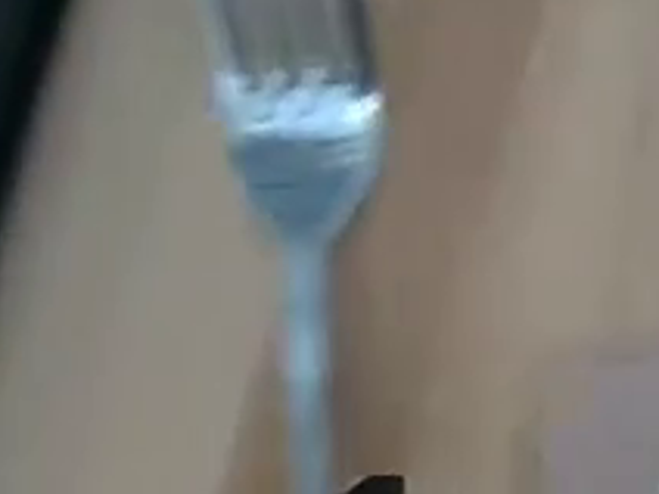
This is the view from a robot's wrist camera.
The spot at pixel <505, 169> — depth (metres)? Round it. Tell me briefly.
Close to 0.17 m.
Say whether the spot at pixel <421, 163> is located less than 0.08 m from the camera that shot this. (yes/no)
No
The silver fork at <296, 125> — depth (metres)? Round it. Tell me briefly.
Close to 0.18 m.
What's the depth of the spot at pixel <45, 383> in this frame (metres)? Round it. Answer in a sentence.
I'd say 0.18 m.
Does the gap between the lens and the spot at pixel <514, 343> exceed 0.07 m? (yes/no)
Yes
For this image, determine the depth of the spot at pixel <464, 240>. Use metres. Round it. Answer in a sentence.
It's 0.17 m away.
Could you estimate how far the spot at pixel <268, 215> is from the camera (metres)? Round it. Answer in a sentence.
I'd estimate 0.18 m.
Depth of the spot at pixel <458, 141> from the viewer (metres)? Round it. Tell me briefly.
0.18 m from the camera.
